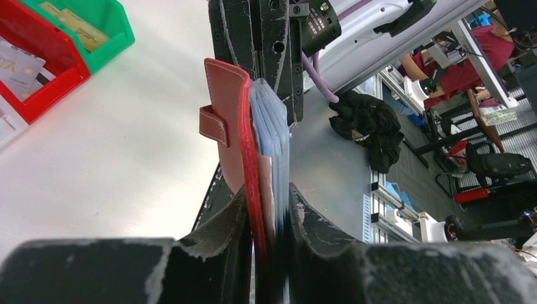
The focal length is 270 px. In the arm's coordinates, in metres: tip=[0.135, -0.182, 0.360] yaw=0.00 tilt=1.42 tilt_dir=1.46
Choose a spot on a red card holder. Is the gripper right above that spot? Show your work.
Red card holder: at (224, 116)
Going straight down, the gripper lands at: (129, 258)
Offset right in the picture ≈ -0.030 m, ignoring height (the point only appears right of the landing spot because of the viewpoint)
Offset up in the picture ≈ 0.036 m
Picture right, in the arm's axes = (cos(yaw), sin(yaw)) = (cos(0.00), sin(0.00)) = (1.000, 0.000)
Picture up, in the arm's axes = (-sin(yaw), cos(yaw)) = (0.000, 1.000)
Move = offset right * picture right + offset up * picture up = -0.030 * (1.000, 0.000) + 0.036 * (0.000, 1.000) = (-0.030, 0.036) m
Target = tip + move = (0.135, -0.182) + (-0.030, 0.036) = (0.105, -0.146) m
Length of the move = sqrt((-0.030)^2 + 0.036^2) = 0.047 m
Lined up (within 0.02 m)? 0.047 >= 0.02, so no
